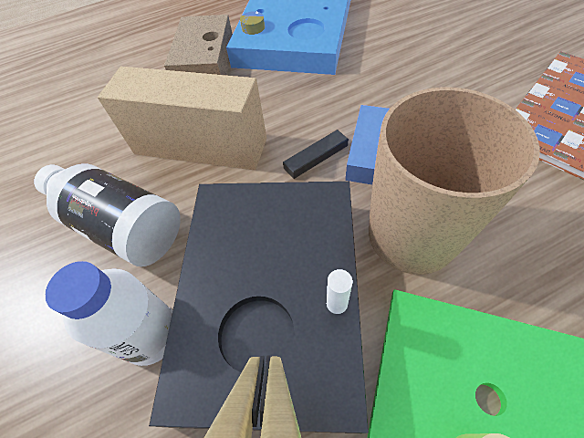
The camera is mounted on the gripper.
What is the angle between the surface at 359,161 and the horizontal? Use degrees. 0
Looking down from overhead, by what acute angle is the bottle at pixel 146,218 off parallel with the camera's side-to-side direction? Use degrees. 29
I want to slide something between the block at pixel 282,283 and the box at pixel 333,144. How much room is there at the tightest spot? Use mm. 34
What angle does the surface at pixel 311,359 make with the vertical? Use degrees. 90
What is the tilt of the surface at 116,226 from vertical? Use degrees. 59
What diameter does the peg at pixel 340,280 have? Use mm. 15
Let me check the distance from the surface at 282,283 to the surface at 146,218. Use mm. 122
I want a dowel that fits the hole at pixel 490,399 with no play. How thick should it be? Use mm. 20
